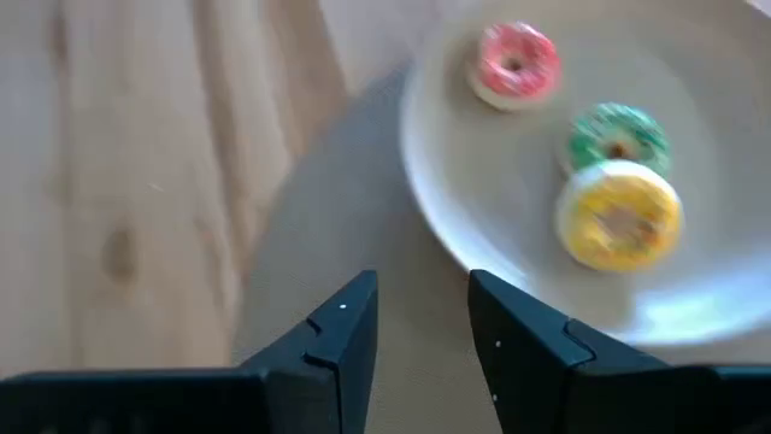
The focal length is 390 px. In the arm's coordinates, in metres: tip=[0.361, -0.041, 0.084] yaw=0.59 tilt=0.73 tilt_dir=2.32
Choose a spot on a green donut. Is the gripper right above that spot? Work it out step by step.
Green donut: pixel (617, 133)
Where the gripper would land: (435, 319)
Gap right in the image ≈ 0.090 m
Gap up in the image ≈ 0.082 m
Image right, in the arm's axes = (cos(yaw), sin(yaw)) = (cos(0.59), sin(0.59)) = (0.831, 0.556)
Image up, in the arm's axes = (-sin(yaw), cos(yaw)) = (-0.556, 0.831)
Move = gap right × image right + gap up × image up = 0.090 × (0.831, 0.556) + 0.082 × (-0.556, 0.831) = (0.029, 0.118) m
Target = tip + move = (0.361, -0.041) + (0.029, 0.118) = (0.390, 0.077) m
Distance to move = √(0.029² + 0.118²) = 0.122 m
Lined up (within 0.02 m)? 0.122 ≥ 0.02, so no
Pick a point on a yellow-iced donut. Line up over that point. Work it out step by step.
Yellow-iced donut: pixel (619, 209)
Where the gripper would land: (435, 319)
Gap right in the image ≈ 0.079 m
Gap up in the image ≈ 0.040 m
Image right, in the arm's axes = (cos(yaw), sin(yaw)) = (cos(0.59), sin(0.59)) = (0.831, 0.556)
Image up, in the arm's axes = (-sin(yaw), cos(yaw)) = (-0.556, 0.831)
Move = gap right × image right + gap up × image up = 0.079 × (0.831, 0.556) + 0.040 × (-0.556, 0.831) = (0.043, 0.077) m
Target = tip + move = (0.361, -0.041) + (0.043, 0.077) = (0.404, 0.036) m
Distance to move = √(0.043² + 0.077²) = 0.088 m
Lined up before moving (within 0.02 m)? 0.088 ≥ 0.02, so no
